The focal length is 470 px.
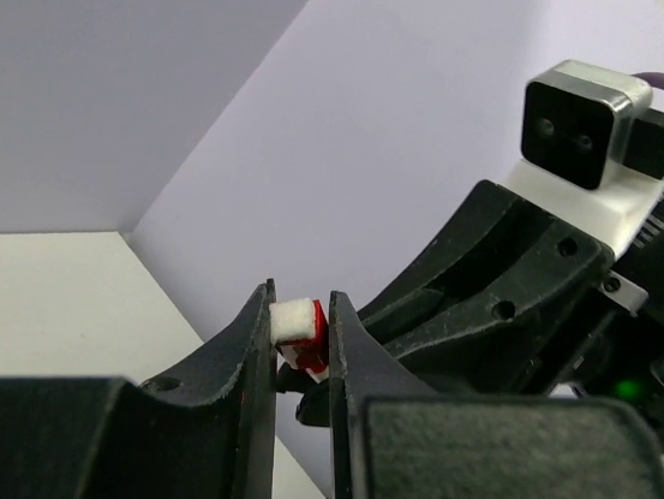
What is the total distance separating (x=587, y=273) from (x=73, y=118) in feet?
2.240

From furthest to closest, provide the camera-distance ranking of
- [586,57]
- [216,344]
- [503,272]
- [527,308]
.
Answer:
[586,57] > [503,272] > [527,308] > [216,344]

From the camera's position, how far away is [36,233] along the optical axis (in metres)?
0.754

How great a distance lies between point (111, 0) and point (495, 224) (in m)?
0.571

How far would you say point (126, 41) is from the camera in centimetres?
61.0

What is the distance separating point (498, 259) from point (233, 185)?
28.77 inches

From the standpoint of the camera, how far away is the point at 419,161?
75.0 cm

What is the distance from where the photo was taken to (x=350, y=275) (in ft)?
2.618

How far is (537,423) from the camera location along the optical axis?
33 mm

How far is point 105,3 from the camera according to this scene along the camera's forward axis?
1.803ft

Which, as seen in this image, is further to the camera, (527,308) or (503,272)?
(503,272)

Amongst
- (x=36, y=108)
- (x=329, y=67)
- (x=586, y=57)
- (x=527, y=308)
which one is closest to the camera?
(x=527, y=308)

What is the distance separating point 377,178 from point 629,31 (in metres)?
0.405

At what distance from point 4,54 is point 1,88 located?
0.146 feet

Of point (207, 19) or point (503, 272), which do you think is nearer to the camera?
point (503, 272)

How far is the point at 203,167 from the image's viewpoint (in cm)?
89.1

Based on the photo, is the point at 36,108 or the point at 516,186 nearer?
the point at 516,186

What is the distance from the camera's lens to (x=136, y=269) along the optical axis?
87.0 centimetres

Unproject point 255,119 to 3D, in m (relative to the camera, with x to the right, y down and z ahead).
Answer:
(-0.139, -0.235, 0.848)

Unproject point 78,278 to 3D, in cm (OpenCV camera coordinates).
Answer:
(-40.8, 4.6, 74.8)

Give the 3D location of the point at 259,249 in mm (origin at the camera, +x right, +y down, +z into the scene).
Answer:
(-131, 0, 856)

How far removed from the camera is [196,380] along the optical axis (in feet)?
0.255

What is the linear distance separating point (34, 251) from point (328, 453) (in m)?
0.582
